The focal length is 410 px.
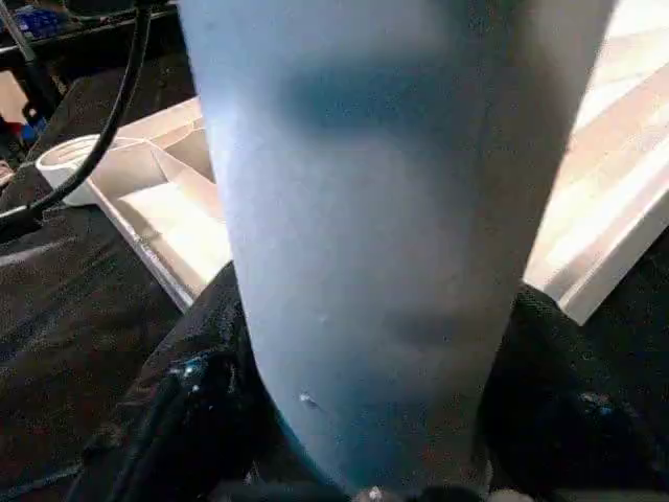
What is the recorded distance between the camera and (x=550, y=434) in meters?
0.062

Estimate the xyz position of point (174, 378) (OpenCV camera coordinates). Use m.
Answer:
(-0.024, 0.018, 0.061)

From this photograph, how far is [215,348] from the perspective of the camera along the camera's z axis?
0.216 ft

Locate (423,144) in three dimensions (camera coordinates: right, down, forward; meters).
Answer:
(0.010, -0.012, 0.046)

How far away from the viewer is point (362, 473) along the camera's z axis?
7.5 centimetres

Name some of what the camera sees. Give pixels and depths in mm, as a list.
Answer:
- tube (388, 209): 50 mm

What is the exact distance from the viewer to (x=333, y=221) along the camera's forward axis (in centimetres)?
5.1

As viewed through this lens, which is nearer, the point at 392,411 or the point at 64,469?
the point at 392,411

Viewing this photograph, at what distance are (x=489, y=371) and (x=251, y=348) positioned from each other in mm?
41

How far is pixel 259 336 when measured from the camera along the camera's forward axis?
67 millimetres

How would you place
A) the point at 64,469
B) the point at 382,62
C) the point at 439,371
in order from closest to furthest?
the point at 382,62, the point at 439,371, the point at 64,469

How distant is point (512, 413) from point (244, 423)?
45mm

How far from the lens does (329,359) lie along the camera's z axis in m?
0.062

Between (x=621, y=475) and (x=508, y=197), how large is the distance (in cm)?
4.0

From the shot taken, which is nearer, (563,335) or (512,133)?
(512,133)

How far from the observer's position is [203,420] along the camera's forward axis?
61 mm

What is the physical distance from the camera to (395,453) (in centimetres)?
7.2
